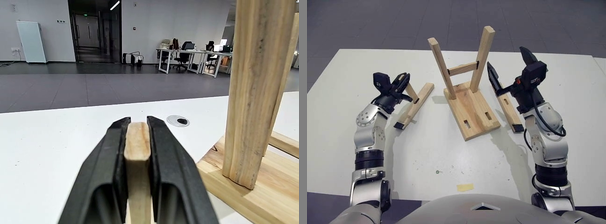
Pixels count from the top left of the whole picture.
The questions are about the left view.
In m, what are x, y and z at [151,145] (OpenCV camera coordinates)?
(0.002, 0.013, 0.068)

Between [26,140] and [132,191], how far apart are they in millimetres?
282

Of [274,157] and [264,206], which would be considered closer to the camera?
[264,206]

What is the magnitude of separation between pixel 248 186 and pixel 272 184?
45 millimetres

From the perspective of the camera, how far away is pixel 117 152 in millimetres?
63

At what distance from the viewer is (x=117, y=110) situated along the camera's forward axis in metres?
0.396

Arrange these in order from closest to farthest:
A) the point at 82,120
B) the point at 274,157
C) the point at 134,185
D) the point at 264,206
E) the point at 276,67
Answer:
the point at 134,185 < the point at 276,67 < the point at 264,206 < the point at 274,157 < the point at 82,120

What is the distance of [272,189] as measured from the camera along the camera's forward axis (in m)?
0.175

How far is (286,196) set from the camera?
6.59 inches

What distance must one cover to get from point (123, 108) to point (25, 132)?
0.735ft

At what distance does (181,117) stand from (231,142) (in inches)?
9.09

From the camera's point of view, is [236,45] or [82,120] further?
[82,120]

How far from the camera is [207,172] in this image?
19.1 centimetres

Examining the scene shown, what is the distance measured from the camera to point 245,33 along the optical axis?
4.22 inches

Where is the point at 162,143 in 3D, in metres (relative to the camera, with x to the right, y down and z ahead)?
(0.006, 0.012, 0.066)

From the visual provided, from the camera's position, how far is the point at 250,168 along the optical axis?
15.8 cm

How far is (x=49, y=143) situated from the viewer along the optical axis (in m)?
0.254

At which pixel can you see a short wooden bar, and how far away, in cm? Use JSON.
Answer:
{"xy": [138, 154], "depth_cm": 6.5}
